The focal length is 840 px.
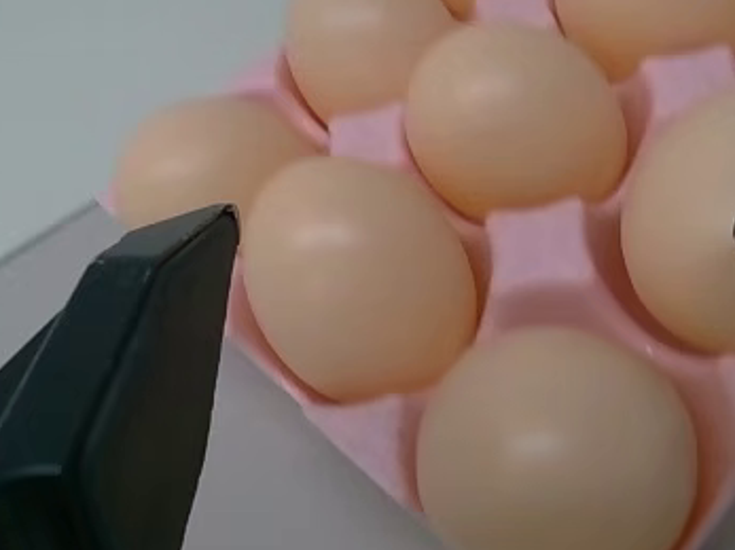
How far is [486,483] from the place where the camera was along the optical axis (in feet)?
0.397

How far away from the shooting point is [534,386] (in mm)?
124

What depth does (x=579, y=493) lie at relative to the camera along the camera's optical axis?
0.380ft

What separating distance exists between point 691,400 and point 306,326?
63 millimetres

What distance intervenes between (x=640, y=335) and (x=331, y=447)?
6.3 centimetres

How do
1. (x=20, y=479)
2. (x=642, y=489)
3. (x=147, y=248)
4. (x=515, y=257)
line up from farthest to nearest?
1. (x=515, y=257)
2. (x=642, y=489)
3. (x=147, y=248)
4. (x=20, y=479)

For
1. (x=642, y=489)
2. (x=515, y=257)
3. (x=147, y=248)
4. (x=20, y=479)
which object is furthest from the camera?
(x=515, y=257)

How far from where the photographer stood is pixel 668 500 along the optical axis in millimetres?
118

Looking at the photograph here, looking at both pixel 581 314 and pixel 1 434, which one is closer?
pixel 1 434

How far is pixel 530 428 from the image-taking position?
0.120m

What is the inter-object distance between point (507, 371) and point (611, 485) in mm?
22

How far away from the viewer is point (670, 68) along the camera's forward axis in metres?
0.157

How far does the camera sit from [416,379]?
14.1cm

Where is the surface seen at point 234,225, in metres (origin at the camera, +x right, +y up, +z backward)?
(-0.017, 0.006, -0.106)

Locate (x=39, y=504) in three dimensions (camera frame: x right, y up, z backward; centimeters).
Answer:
(-2.4, -1.7, -6.4)

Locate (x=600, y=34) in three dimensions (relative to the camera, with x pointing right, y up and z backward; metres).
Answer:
(0.048, 0.049, -0.164)

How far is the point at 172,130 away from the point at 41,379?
0.106 m

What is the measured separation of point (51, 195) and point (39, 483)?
187mm

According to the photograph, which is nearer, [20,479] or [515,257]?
[20,479]

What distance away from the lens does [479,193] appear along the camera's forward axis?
15.1 cm

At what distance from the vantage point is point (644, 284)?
137 millimetres

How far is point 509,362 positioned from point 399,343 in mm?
20

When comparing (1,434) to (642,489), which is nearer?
(1,434)
